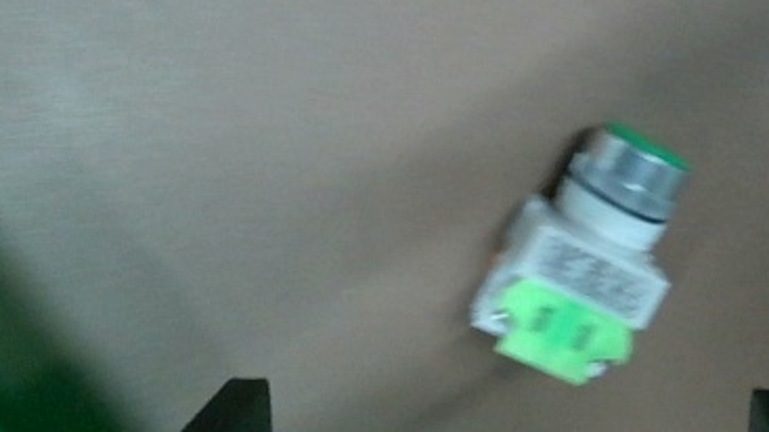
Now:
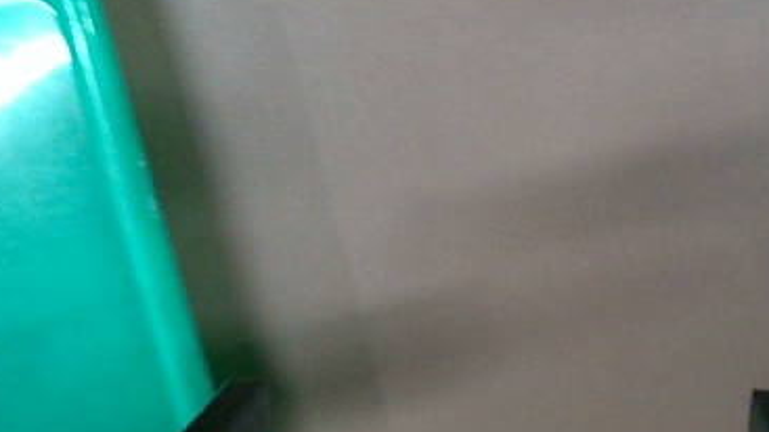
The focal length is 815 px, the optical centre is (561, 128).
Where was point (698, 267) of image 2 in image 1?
[553, 71]
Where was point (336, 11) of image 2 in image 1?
out of view
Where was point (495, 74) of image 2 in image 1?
out of view
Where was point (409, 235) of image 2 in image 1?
[172, 136]
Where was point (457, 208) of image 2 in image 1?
[218, 85]
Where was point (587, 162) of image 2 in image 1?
out of view
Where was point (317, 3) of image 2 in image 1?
out of view
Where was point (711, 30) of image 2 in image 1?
out of view
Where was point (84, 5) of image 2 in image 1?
out of view
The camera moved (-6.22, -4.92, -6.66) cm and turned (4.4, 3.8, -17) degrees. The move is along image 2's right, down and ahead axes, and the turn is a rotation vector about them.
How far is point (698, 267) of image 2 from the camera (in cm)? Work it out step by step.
In image 1: (553, 71)
Lens distortion: small
Without the rotation = (553, 71) rotated by (-4.4, -3.8, 17) degrees = (507, 125)
Shift in x = 507 − 698 = -191 px
Pixels from centre = 507 − 561 = -54 px
Depth = (focal length × move right − pixels from centre × move ahead) / shift = (815 × (-6.22) − (-54) × (-6.66)) / (-191) = (-5069.3 − 359.64) / (-191) = -5428.94 / (-191) = 28.4 cm
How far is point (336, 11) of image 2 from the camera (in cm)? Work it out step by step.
In image 1: out of view, so can't triangulate
Depth ≈ 25.4 cm
